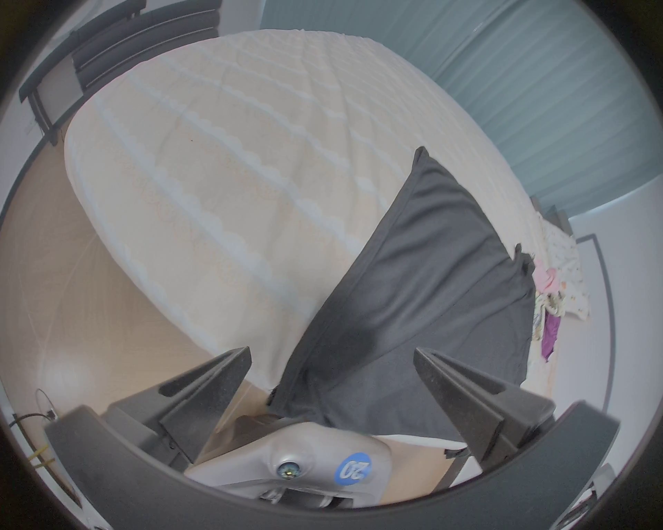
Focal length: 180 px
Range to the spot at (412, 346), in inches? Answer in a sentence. From where the picture was taken, the spot at (412, 346) is about 6.9 inches away.
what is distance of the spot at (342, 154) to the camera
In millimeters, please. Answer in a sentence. Looking through the camera, the spot at (342, 154) is about 203 millimeters away.
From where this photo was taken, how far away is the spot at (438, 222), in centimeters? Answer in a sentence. The spot at (438, 222) appears at a camera distance of 23.9 centimeters.
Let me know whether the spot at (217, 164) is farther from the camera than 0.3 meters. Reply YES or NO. NO.
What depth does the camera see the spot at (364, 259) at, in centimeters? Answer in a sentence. From the lens, the spot at (364, 259) is about 17.8 centimeters away.
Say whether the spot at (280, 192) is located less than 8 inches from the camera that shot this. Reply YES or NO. YES.
